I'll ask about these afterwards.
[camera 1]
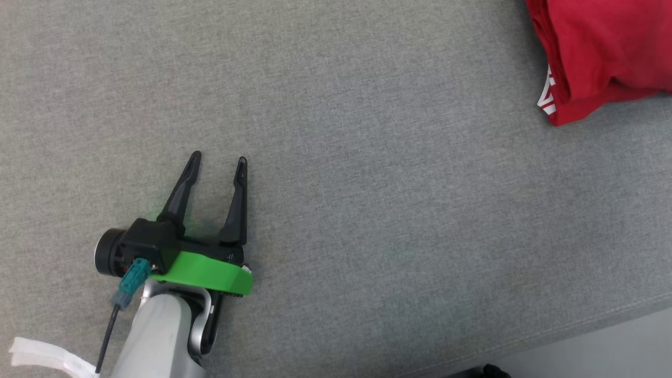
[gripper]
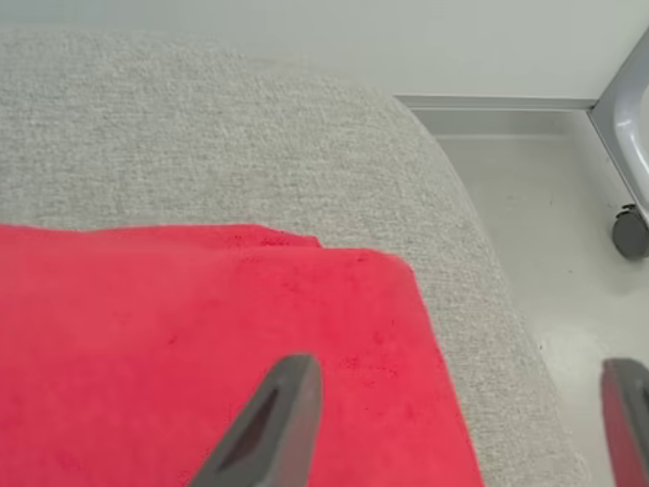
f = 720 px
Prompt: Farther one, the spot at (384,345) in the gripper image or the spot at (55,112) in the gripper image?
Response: the spot at (55,112) in the gripper image

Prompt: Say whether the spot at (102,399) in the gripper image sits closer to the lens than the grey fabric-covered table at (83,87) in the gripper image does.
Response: yes

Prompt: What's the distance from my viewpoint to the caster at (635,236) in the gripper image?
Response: 754 mm

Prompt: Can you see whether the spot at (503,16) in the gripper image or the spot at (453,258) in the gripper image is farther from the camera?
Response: the spot at (503,16) in the gripper image

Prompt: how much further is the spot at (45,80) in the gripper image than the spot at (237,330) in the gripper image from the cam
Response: 107 mm

